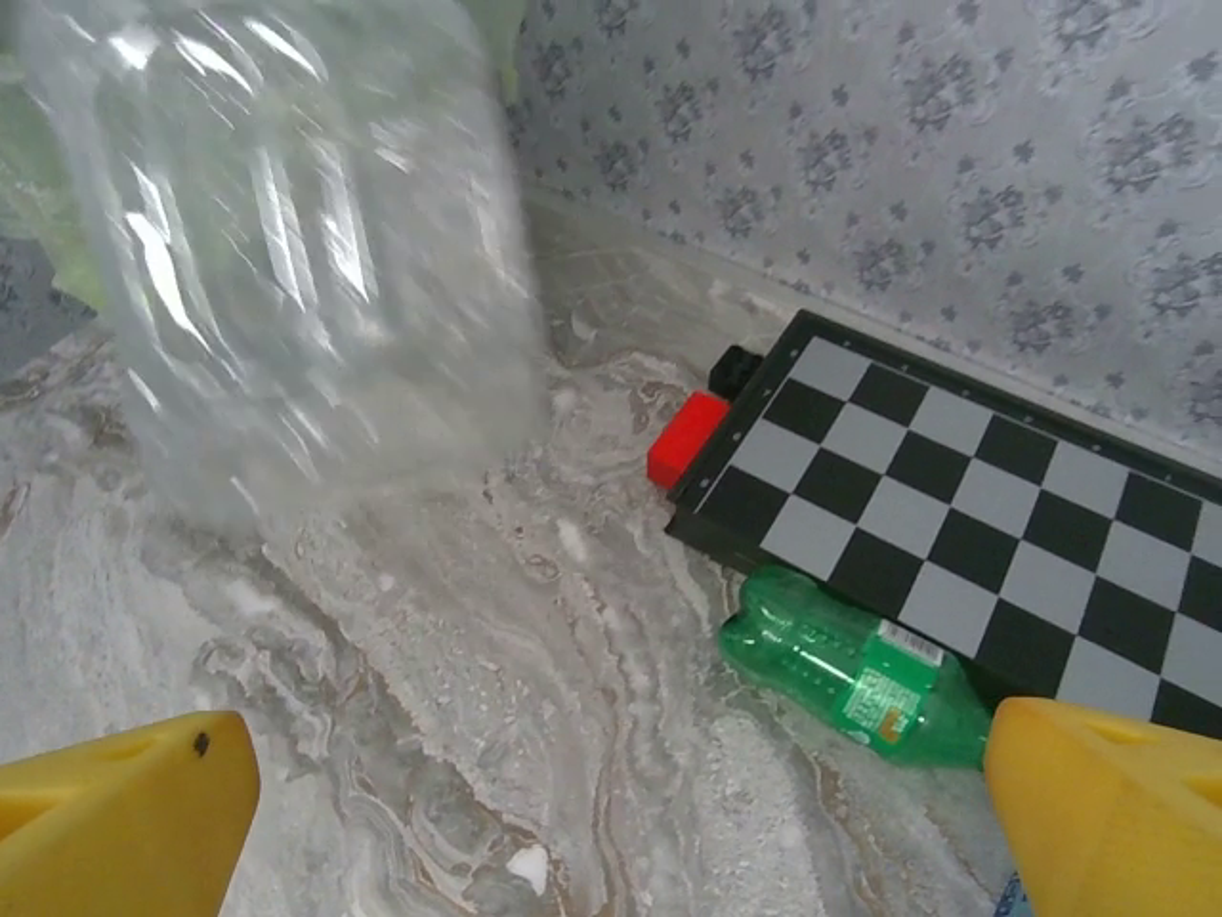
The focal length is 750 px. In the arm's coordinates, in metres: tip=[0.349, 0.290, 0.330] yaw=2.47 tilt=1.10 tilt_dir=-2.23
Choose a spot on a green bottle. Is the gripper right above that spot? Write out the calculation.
Green bottle: at (863, 673)
Where the gripper would land: below the picture
Gap right in the picture ≈ 0.109 m
Gap up in the picture ≈ 0.103 m
Picture right, in the arm's axes = (cos(yaw), sin(yaw)) = (cos(2.47), sin(2.47)) = (-0.783, 0.622)
Picture up, in the arm's axes = (-sin(yaw), cos(yaw)) = (-0.622, -0.783)
Move = gap right · picture right + gap up · picture up = 0.109 · (-0.783, 0.622) + 0.103 · (-0.622, -0.783) = (-0.149, -0.013) m
Target = tip + move = (0.349, 0.290) + (-0.149, -0.013) = (0.200, 0.277) m
Distance to move = √((-0.149)² + (-0.013)²) = 0.150 m
Lined up (within 0.02 m)? 0.150 ≥ 0.02, so no
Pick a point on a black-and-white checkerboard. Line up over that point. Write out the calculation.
Black-and-white checkerboard: at (1024, 539)
Where the gripper would land: below the picture
Gap right in the picture ≈ 0.216 m
Gap up in the picture ≈ 0.181 m
Picture right, in the arm's axes = (cos(yaw), sin(yaw)) = (cos(2.47), sin(2.47)) = (-0.783, 0.622)
Picture up, in the arm's axes = (-sin(yaw), cos(yaw)) = (-0.622, -0.783)
Move = gap right · picture right + gap up · picture up = 0.216 · (-0.783, 0.622) + 0.181 · (-0.622, -0.783) = (-0.282, -0.007) m
Target = tip + move = (0.349, 0.290) + (-0.282, -0.007) = (0.067, 0.283) m
Distance to move = √((-0.282)² + (-0.007)²) = 0.282 m
Lined up before the move (within 0.02 m)? 0.282 ≥ 0.02, so no
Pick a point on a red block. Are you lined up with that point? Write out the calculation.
Red block: at (701, 411)
Where the gripper would land: below the picture
Gap right in the picture ≈ 0.048 m
Gap up in the picture ≈ 0.283 m
Picture right, in the arm's axes = (cos(yaw), sin(yaw)) = (cos(2.47), sin(2.47)) = (-0.783, 0.622)
Picture up, in the arm's axes = (-sin(yaw), cos(yaw)) = (-0.622, -0.783)
Move = gap right · picture right + gap up · picture up = 0.048 · (-0.783, 0.622) + 0.283 · (-0.622, -0.783) = (-0.214, -0.192) m
Target = tip + move = (0.349, 0.290) + (-0.214, -0.192) = (0.135, 0.098) m
Distance to move = √((-0.214)² + (-0.192)²) = 0.288 m
Lined up (within 0.02 m)? 0.288 ≥ 0.02, so no
